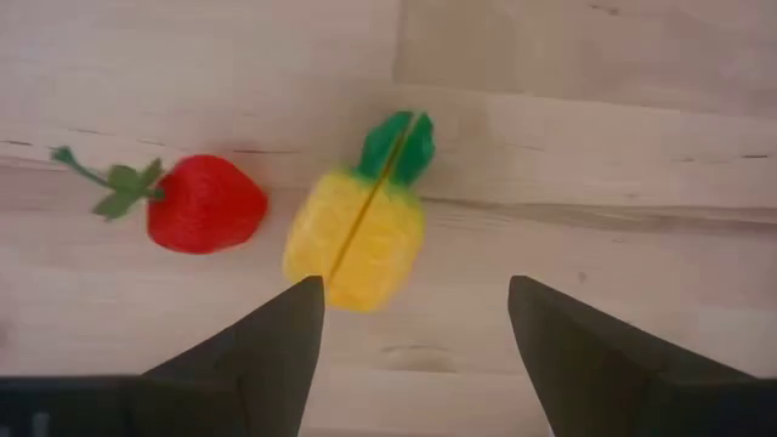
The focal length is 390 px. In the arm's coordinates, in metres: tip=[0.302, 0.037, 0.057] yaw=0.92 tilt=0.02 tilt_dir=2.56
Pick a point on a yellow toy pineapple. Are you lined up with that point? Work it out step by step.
Yellow toy pineapple: pixel (357, 228)
Spot straight below the gripper: (414, 241)
Error right in the picture ≈ -0.020 m
Error up in the picture ≈ 0.006 m
Picture right, in the arm's axes = (cos(yaw), sin(yaw)) = (cos(0.92), sin(0.92)) = (0.606, 0.796)
Picture up, in the arm's axes = (-sin(yaw), cos(yaw)) = (-0.796, 0.606)
Move = error right · picture right + error up · picture up = -0.020 · (0.606, 0.796) + 0.006 · (-0.796, 0.606) = (-0.017, -0.012) m
New position = tip + move = (0.302, 0.037) + (-0.017, -0.012) = (0.285, 0.025) m
Distance to move = √((-0.017)² + (-0.012)²) = 0.021 m
Lined up (within 0.02 m)? 0.021 ≥ 0.02, so no
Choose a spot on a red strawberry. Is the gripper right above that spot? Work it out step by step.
Red strawberry: pixel (206, 199)
Spot straight below the gripper: (414, 241)
Error right in the picture ≈ -0.075 m
Error up in the picture ≈ 0.014 m
Picture right, in the arm's axes = (cos(yaw), sin(yaw)) = (cos(0.92), sin(0.92)) = (0.606, 0.796)
Picture up, in the arm's axes = (-sin(yaw), cos(yaw)) = (-0.796, 0.606)
Move = error right · picture right + error up · picture up = -0.075 · (0.606, 0.796) + 0.014 · (-0.796, 0.606) = (-0.057, -0.051) m
New position = tip + move = (0.302, 0.037) + (-0.057, -0.051) = (0.245, -0.014) m
Distance to move = √((-0.057)² + (-0.051)²) = 0.076 m
Lined up (within 0.02 m)? 0.076 ≥ 0.02, so no
